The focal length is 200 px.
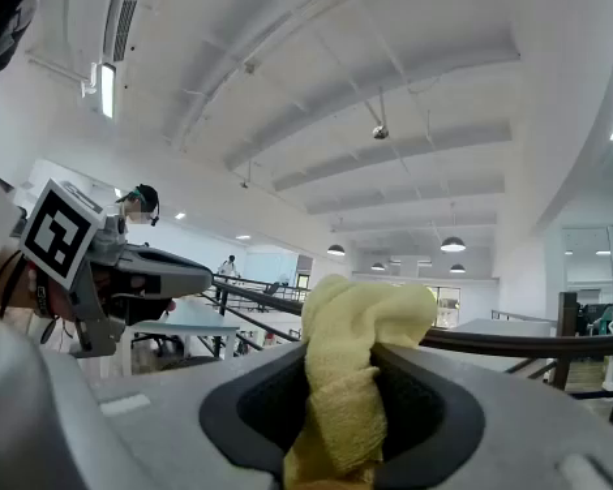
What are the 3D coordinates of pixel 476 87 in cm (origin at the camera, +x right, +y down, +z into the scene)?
(204.9, -204.9, 148.0)

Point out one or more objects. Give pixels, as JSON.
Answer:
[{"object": "cloth", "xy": [351, 374]}]

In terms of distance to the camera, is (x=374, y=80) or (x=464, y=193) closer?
(x=374, y=80)

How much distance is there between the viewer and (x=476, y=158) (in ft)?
8.351

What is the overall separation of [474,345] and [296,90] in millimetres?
3366

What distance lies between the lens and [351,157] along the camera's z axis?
374.7 cm

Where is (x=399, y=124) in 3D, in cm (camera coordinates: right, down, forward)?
(140.9, -193.9, 257.2)

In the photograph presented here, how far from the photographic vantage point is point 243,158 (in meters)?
4.118

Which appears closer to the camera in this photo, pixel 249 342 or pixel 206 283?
pixel 206 283

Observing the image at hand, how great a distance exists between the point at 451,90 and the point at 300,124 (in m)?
2.314

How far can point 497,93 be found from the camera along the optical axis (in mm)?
1378

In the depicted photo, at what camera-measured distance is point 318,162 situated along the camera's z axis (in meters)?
4.118

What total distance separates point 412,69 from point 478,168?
2456mm

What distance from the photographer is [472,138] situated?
2.194 meters

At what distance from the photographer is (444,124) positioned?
7.406 feet

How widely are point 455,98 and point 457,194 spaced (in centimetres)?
229.4

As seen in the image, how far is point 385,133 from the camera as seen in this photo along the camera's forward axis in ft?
6.175

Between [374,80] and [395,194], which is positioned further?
[395,194]
